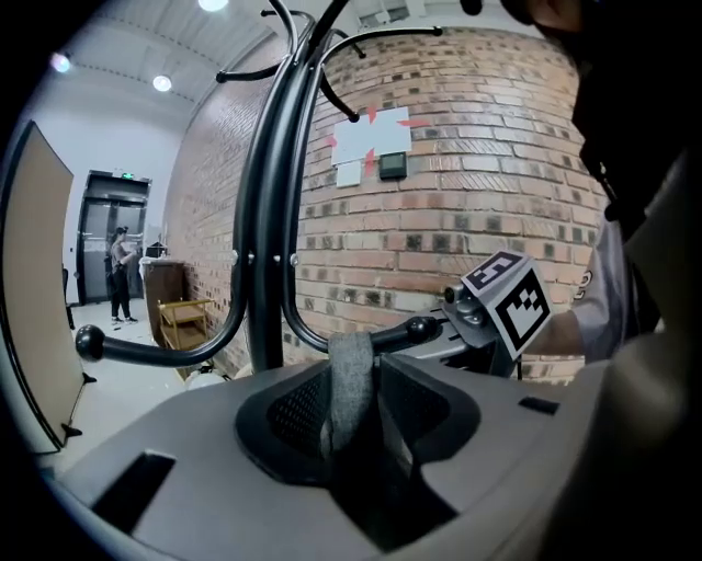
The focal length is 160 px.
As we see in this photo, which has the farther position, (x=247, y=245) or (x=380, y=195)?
(x=380, y=195)

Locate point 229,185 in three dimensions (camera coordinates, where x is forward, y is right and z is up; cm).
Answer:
(84.5, -79.8, 60.8)

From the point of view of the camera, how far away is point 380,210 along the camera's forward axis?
1.612 ft

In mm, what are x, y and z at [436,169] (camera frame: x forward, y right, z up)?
(408, 248, 327)

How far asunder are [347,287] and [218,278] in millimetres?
949

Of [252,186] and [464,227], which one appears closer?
[252,186]

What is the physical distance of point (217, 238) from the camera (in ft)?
3.01

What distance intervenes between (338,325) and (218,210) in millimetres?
1128

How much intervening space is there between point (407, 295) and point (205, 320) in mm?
1526

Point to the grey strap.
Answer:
[352,356]

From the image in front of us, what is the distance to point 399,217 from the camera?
1.533 feet

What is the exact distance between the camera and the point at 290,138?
0.12m

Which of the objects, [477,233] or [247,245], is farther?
[477,233]

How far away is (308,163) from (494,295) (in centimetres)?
74.4

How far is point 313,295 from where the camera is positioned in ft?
2.02

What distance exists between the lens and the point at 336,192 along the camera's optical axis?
547 millimetres

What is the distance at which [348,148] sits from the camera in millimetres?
513

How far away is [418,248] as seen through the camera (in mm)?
452
